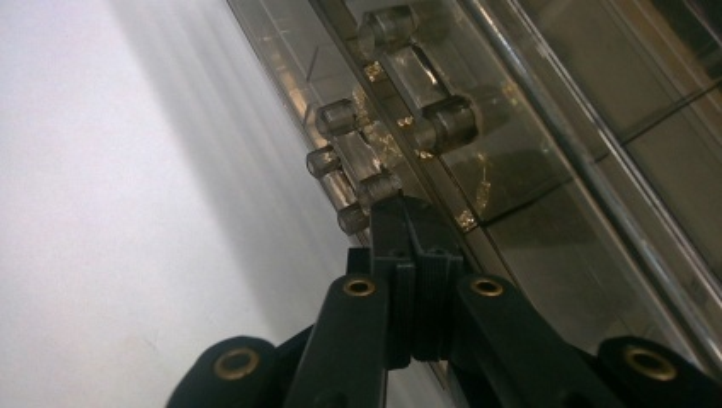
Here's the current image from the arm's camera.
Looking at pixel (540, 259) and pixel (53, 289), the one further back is pixel (53, 289).
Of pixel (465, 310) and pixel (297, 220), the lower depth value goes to pixel (465, 310).
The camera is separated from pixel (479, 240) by 8.1 cm.
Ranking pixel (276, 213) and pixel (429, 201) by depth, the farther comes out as pixel (276, 213).
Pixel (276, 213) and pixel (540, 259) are 10.6 cm apart.
